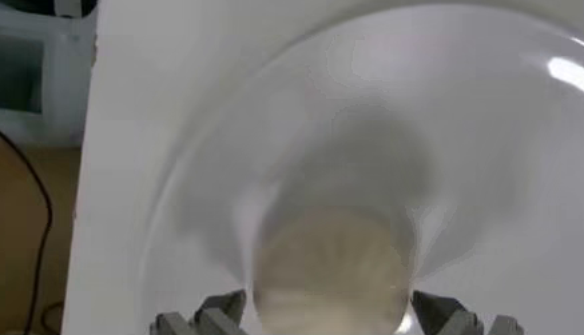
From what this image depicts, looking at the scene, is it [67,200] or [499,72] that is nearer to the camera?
[499,72]

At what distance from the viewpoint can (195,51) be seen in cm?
25.4

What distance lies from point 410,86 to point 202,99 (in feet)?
0.38

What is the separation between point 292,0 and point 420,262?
162mm

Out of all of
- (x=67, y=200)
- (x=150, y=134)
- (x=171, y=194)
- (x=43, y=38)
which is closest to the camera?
(x=171, y=194)

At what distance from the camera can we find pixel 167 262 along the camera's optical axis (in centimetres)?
23.0

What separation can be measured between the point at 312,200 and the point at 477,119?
10.1 cm

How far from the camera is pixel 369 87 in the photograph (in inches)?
9.37

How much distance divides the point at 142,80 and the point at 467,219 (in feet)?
0.64

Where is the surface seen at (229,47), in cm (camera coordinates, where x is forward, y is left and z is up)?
(25.4, 3.5, 6.7)

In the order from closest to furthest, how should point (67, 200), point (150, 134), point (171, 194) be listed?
point (171, 194) → point (150, 134) → point (67, 200)

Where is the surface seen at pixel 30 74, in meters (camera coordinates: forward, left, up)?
(0.813, 0.464, 0.164)

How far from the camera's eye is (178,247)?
0.23 m

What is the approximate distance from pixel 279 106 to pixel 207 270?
0.10m

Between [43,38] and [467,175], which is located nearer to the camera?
[467,175]

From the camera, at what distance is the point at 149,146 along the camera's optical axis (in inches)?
9.91

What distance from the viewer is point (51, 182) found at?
997 millimetres

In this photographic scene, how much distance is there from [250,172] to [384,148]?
0.07 meters

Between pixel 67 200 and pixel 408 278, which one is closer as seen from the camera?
pixel 408 278

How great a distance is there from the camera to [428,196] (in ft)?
0.79

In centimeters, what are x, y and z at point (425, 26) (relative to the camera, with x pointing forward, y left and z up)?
(22.9, -6.8, 7.2)

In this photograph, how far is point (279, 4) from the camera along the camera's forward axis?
0.25 m

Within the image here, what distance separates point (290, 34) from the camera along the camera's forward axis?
0.25 metres
